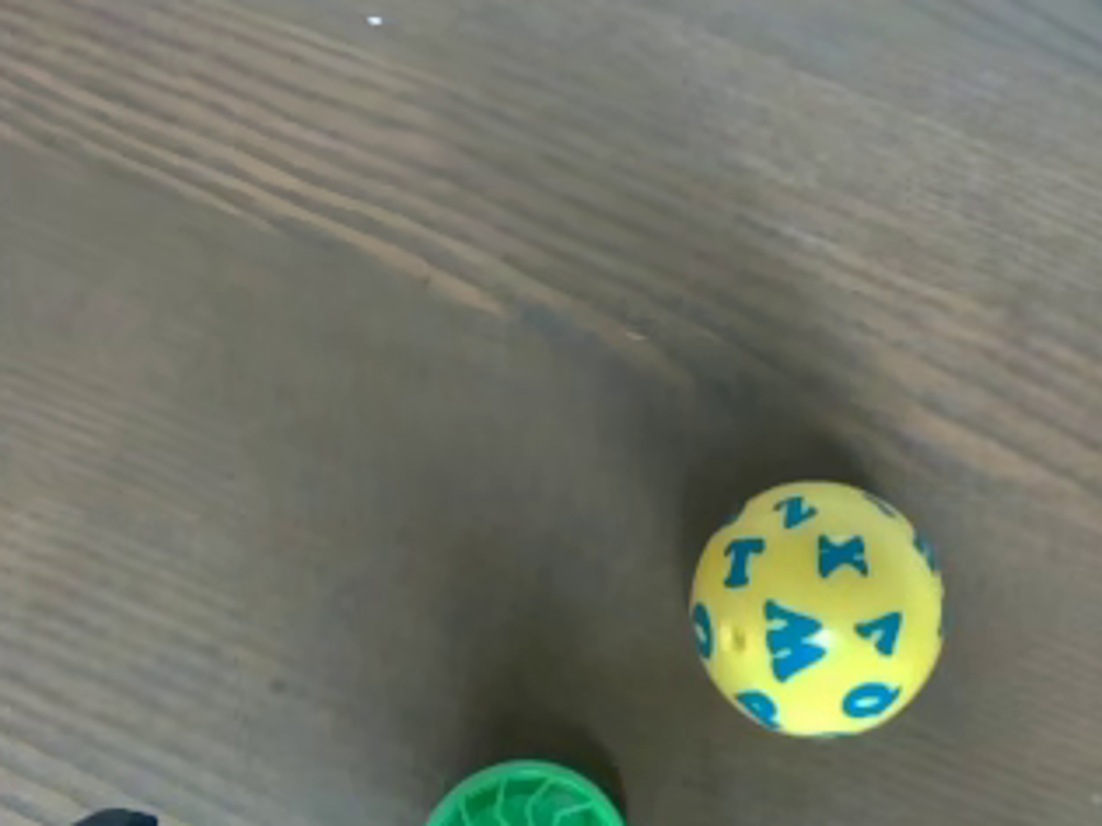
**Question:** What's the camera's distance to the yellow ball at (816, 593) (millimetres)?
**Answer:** Approx. 264 mm

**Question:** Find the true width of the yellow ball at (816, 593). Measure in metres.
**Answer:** Approx. 0.060 m

